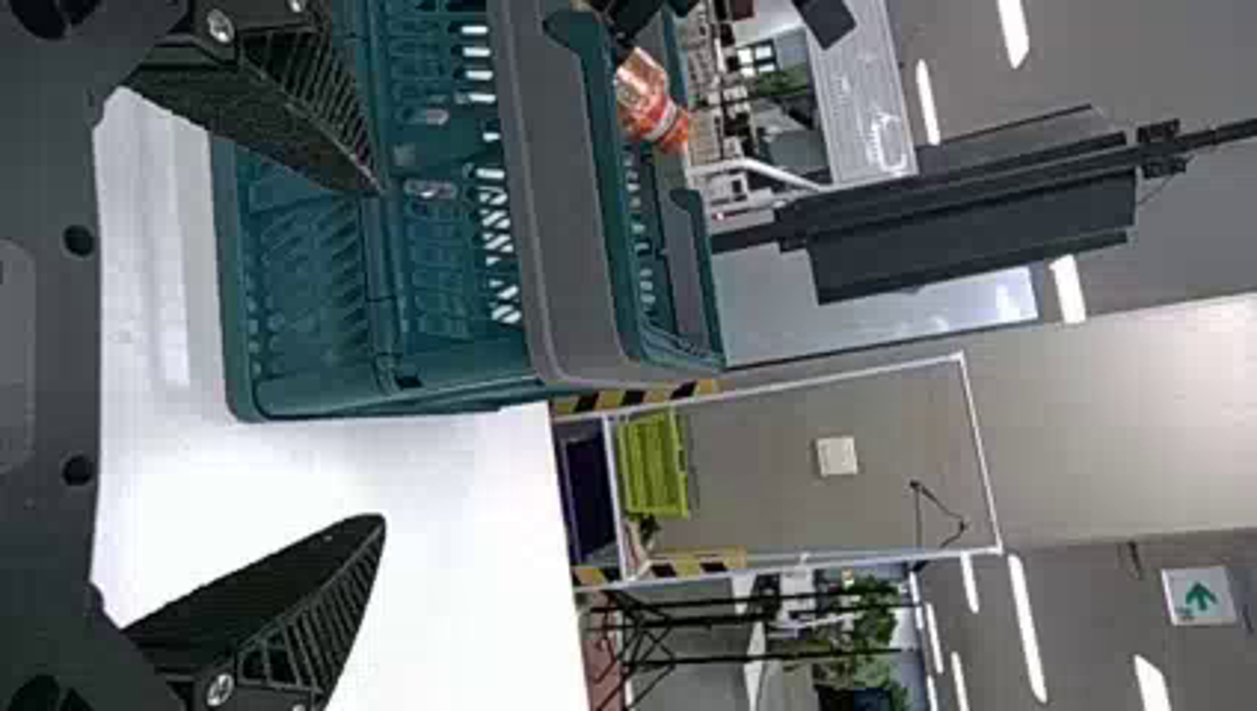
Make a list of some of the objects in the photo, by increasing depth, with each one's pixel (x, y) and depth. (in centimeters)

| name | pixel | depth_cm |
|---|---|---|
| teal plastic basket | [407, 300] | 34.8 |
| orange plastic bottle | [647, 108] | 49.1 |
| green exit sign | [1202, 593] | 272.0 |

